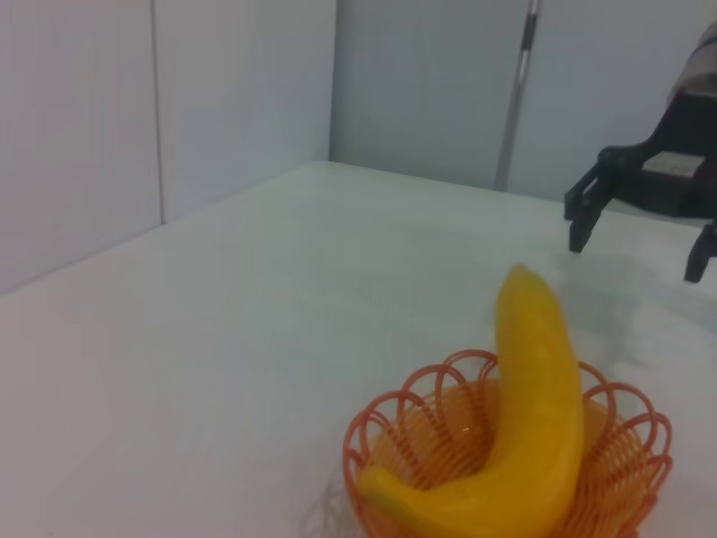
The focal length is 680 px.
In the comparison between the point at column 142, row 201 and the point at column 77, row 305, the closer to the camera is the point at column 77, row 305.
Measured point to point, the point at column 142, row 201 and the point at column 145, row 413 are 0.285 meters apart.
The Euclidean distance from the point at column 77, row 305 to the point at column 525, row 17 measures 0.612 meters.
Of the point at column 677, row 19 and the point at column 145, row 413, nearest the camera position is the point at column 145, row 413.
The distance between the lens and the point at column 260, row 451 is 0.363 meters.
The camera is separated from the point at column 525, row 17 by 0.819 meters.
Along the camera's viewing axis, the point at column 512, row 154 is 0.880 meters out.
